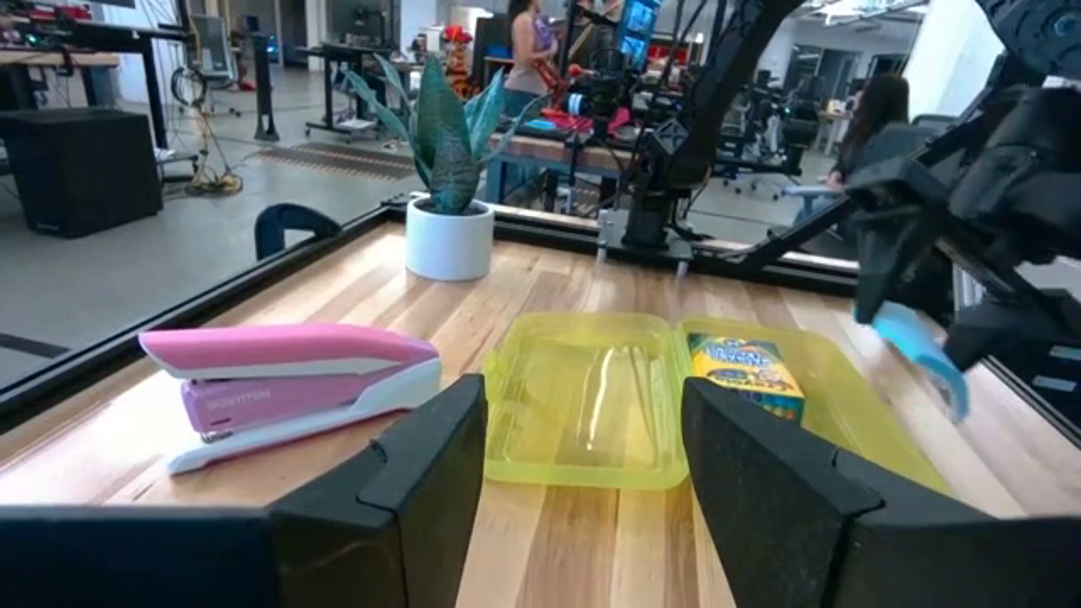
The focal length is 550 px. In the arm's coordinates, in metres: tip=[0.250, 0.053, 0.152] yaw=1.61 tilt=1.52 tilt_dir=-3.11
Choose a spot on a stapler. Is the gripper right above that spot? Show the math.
Stapler: at (289, 387)
Going straight down, the gripper lands: below the image
Gap right in the image ≈ -0.149 m
Gap up in the image ≈ 0.185 m
Image right, in the arm's axes = (cos(yaw), sin(yaw)) = (cos(1.61), sin(1.61)) = (-0.039, 0.999)
Image up, in the arm's axes = (-sin(yaw), cos(yaw)) = (-0.999, -0.039)
Move = gap right × image right + gap up × image up = -0.149 × (-0.039, 0.999) + 0.185 × (-0.999, -0.039) = (-0.179, -0.156) m
New position = tip + move = (0.250, 0.053) + (-0.179, -0.156) = (0.071, -0.103) m
Length of the move = √((-0.179)² + (-0.156)²) = 0.237 m
Lined up (within 0.02 m)? 0.237 ≥ 0.02, so no
